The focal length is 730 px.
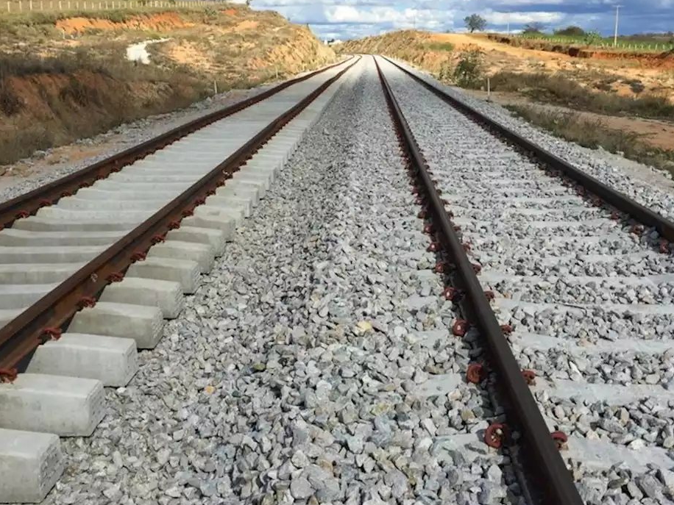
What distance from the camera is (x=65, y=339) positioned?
14.6 feet

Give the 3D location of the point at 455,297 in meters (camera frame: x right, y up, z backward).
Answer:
(0.87, -0.33, -5.33)

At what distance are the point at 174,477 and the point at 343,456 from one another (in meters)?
0.87

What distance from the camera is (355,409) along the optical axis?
385cm

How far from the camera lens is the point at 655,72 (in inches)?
2135

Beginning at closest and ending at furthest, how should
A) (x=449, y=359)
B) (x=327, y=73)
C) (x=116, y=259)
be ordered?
(x=449, y=359)
(x=116, y=259)
(x=327, y=73)

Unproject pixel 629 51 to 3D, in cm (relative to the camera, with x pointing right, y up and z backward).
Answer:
(3031, 2082, -7450)

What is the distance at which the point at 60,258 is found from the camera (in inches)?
254

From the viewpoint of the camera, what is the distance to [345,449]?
139 inches

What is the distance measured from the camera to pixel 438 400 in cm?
392

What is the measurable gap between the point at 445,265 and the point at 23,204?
466cm

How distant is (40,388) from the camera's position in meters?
3.91

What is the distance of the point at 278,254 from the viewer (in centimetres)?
698

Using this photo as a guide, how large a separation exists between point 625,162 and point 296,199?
22.4 ft

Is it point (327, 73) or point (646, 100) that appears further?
point (327, 73)

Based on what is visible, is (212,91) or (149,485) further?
(212,91)

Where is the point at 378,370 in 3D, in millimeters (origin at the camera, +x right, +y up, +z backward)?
(244, -688, -4248)

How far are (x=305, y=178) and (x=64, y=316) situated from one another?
240 inches

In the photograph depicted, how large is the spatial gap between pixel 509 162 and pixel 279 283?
6366mm

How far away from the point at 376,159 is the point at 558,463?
350 inches

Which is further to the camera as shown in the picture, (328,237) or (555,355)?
(328,237)

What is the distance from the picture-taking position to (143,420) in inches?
162

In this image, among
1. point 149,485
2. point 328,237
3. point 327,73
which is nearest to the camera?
point 149,485
